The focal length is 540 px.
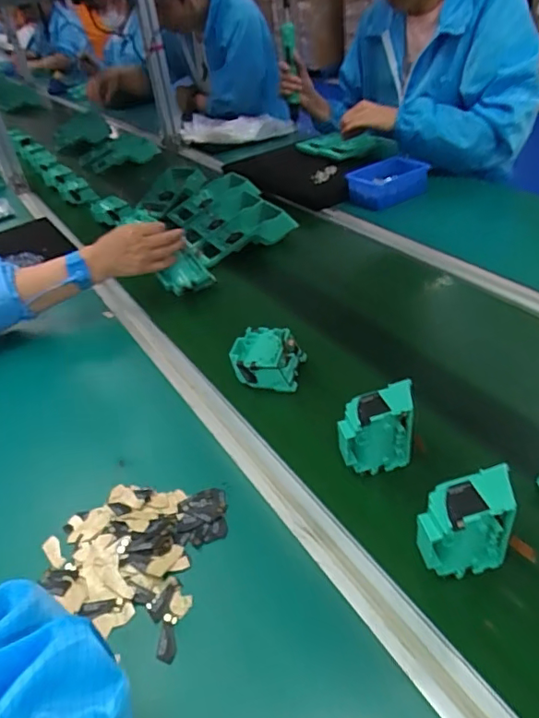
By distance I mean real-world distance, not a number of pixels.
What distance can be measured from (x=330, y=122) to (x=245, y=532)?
47.70 inches

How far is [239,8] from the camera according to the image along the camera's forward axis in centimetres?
169.9

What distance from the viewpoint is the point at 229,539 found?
0.472 m

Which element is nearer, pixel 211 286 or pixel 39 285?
pixel 39 285

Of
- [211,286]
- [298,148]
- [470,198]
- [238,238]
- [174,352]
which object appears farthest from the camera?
[298,148]

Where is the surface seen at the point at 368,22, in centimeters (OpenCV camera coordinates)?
(25.1, -85.2, 135.8)

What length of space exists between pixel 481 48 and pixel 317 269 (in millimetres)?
698

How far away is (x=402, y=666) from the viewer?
378 mm

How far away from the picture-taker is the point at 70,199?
4.094ft

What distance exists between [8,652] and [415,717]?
26.1 centimetres

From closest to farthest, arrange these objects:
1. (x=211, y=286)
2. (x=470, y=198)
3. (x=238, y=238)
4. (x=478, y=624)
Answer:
(x=478, y=624)
(x=211, y=286)
(x=238, y=238)
(x=470, y=198)

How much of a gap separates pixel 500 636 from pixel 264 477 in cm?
23.5

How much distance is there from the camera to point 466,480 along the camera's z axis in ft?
1.350

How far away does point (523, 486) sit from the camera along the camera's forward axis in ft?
1.596

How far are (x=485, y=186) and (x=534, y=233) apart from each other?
14.9 cm

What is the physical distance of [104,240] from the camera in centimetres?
76.4

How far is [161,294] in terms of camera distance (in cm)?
82.9

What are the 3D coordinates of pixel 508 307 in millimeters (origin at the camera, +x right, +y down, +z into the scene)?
(313, -67, 703)

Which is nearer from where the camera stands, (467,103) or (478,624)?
(478,624)

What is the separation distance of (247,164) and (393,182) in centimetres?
42.9

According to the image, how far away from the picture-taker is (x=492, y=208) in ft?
3.904

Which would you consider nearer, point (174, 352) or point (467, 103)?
point (174, 352)

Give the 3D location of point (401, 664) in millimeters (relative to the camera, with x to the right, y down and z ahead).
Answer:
(93, 216, 379)
